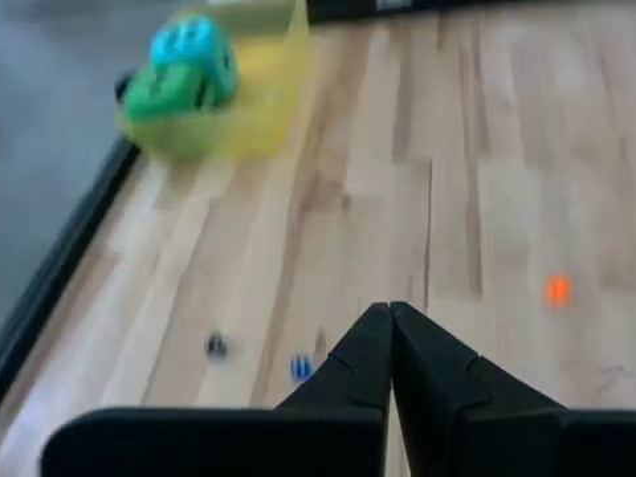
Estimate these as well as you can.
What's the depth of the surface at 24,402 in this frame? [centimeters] 38.5 cm
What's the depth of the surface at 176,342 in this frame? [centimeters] 38.0 cm
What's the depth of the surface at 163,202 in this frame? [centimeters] 49.0 cm
